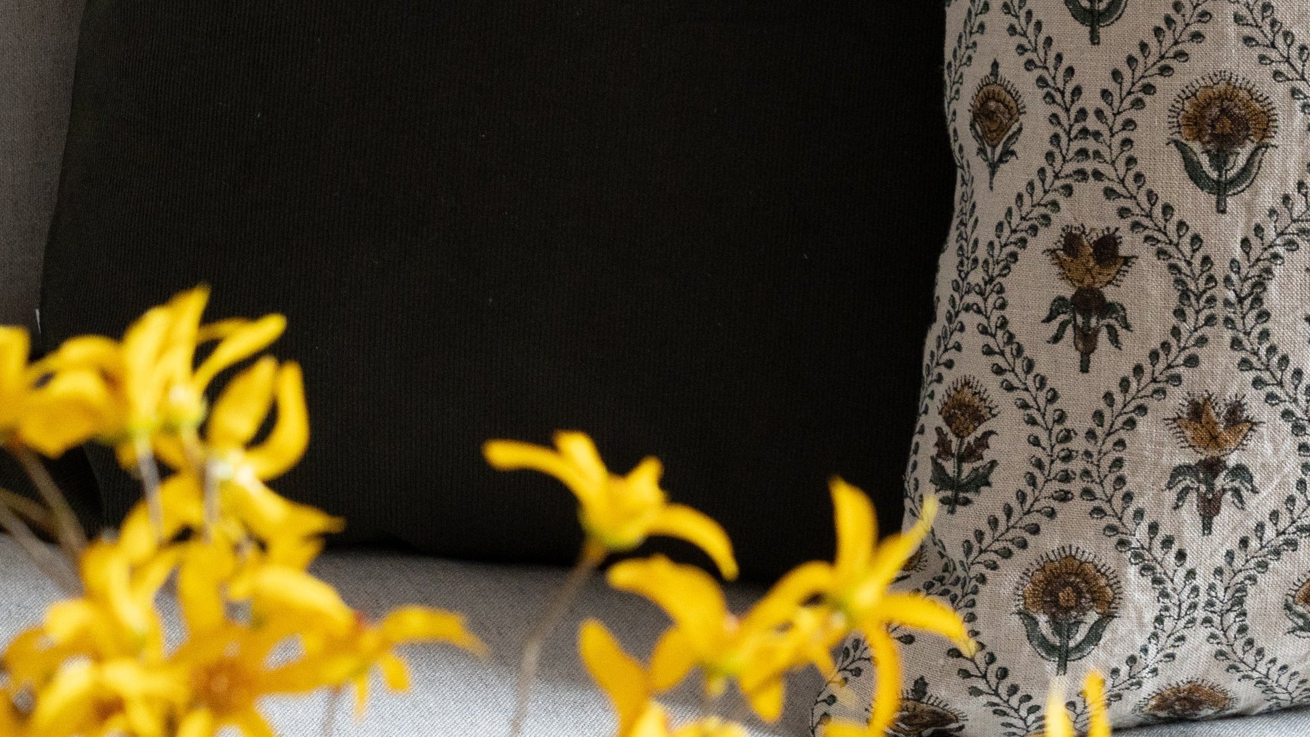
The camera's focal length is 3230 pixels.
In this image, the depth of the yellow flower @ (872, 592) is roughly 770mm.
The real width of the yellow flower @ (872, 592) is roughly 58mm.
